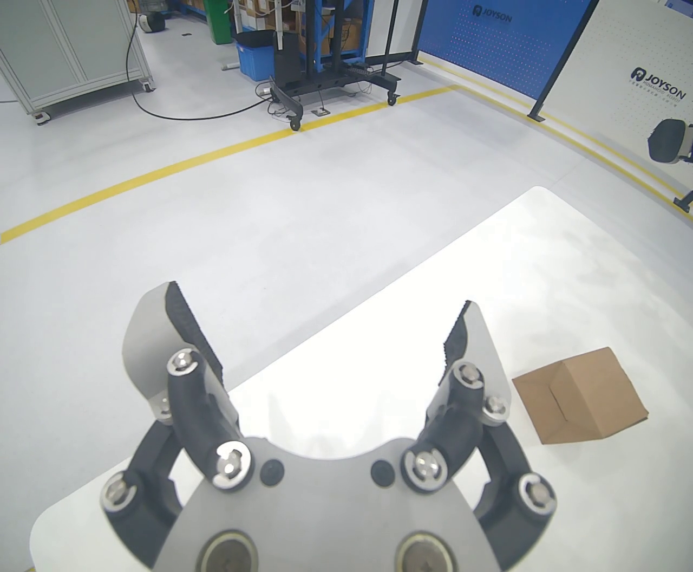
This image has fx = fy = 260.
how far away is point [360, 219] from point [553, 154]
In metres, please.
About 1.90 m.

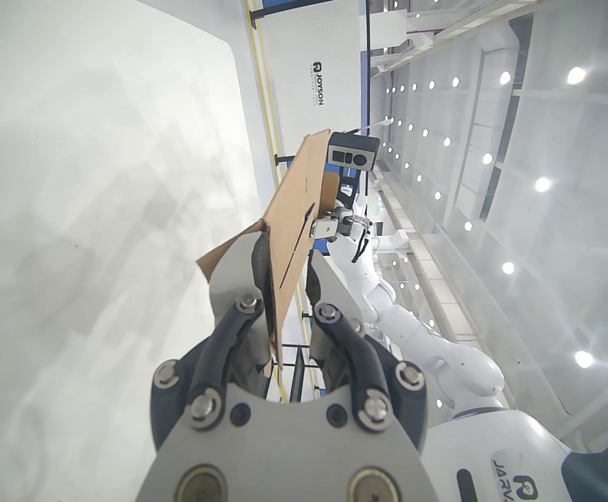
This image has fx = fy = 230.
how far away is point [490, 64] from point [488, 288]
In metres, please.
About 4.09 m.

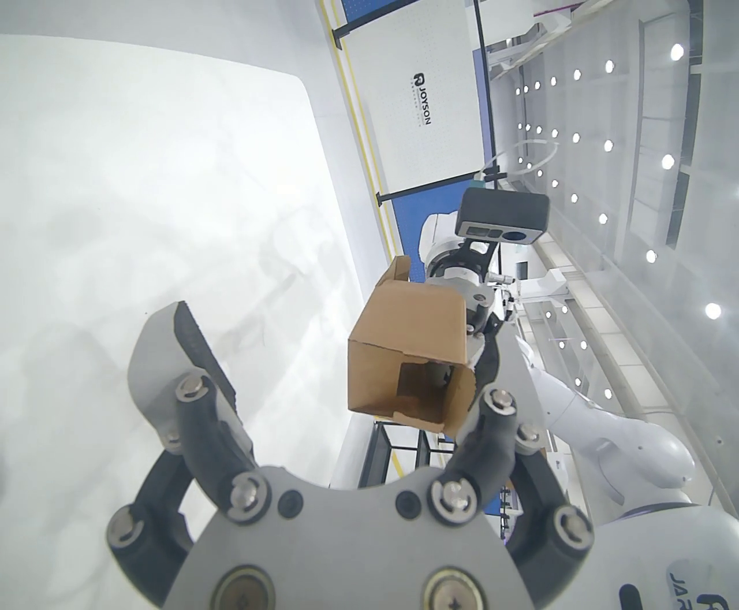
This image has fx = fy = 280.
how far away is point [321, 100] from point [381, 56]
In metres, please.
About 0.93 m.

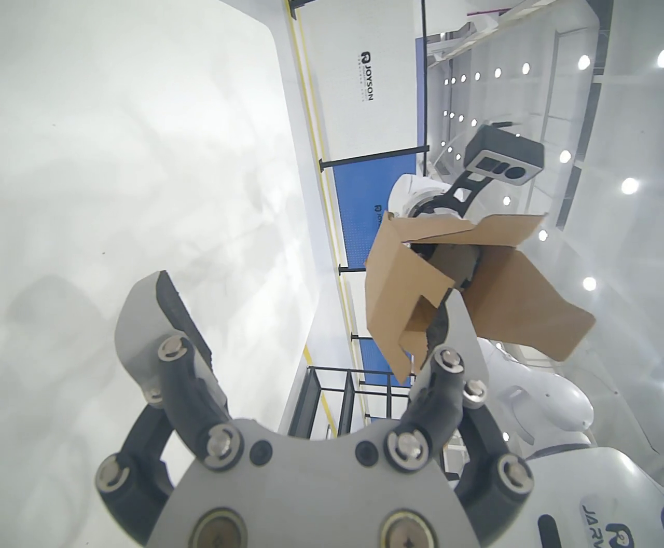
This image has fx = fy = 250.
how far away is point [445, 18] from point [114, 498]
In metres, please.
About 4.77 m.

